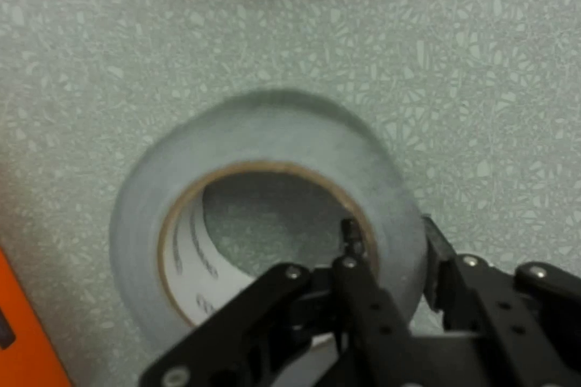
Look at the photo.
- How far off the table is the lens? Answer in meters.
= 0.177
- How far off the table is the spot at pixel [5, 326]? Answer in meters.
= 0.020
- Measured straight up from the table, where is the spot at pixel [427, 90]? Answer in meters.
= 0.000
